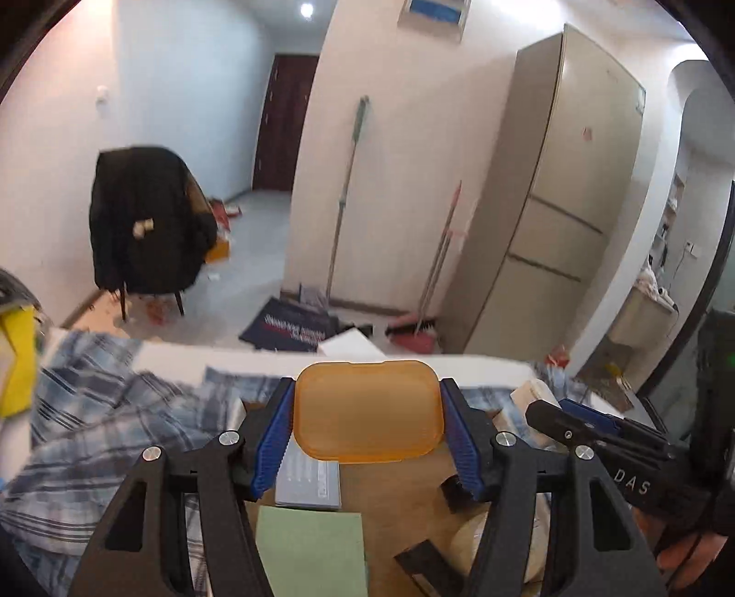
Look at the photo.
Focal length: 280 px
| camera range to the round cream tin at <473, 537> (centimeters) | 13.4 |
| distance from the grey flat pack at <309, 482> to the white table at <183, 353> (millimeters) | 205 |
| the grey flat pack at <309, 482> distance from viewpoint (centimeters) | 17.3 |
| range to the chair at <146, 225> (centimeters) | 85.5 |
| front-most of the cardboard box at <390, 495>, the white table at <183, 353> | cardboard box |
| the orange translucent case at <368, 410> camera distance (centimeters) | 10.0 |
